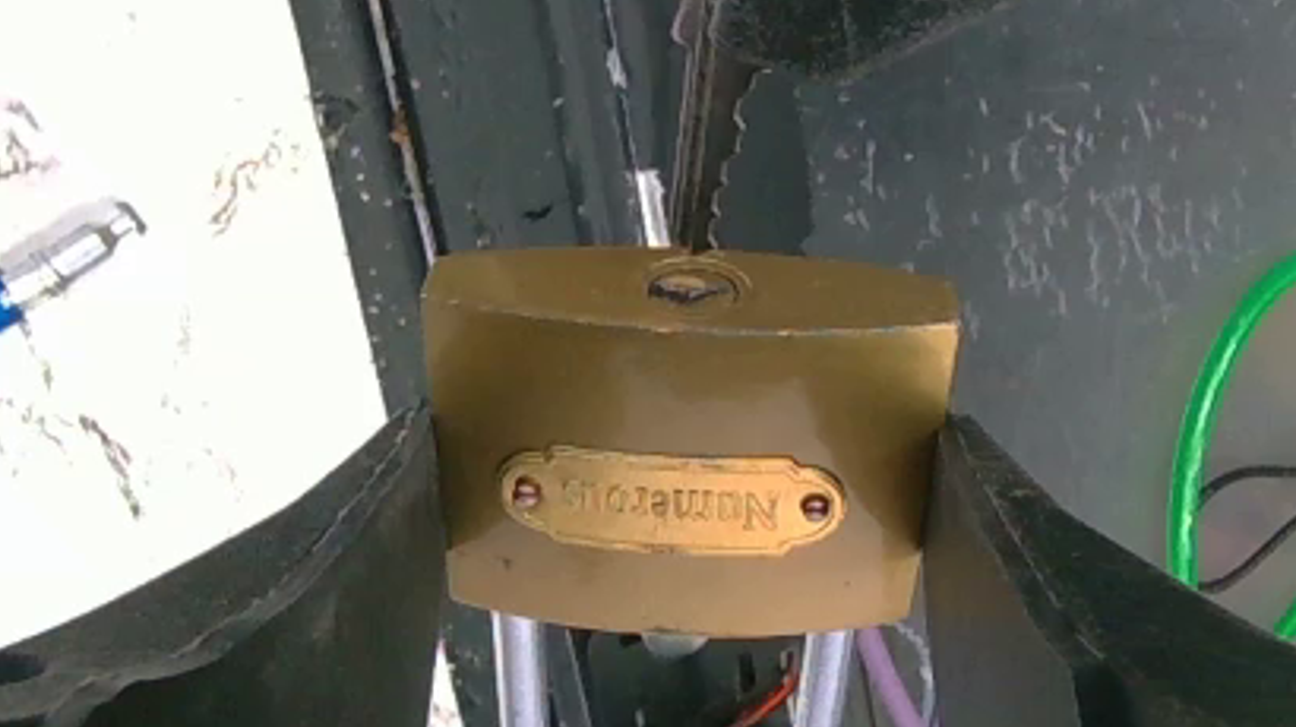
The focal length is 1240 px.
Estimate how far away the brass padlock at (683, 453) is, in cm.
14.5
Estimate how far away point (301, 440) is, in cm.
33.0
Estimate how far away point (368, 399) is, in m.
0.338
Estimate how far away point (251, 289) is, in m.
0.315
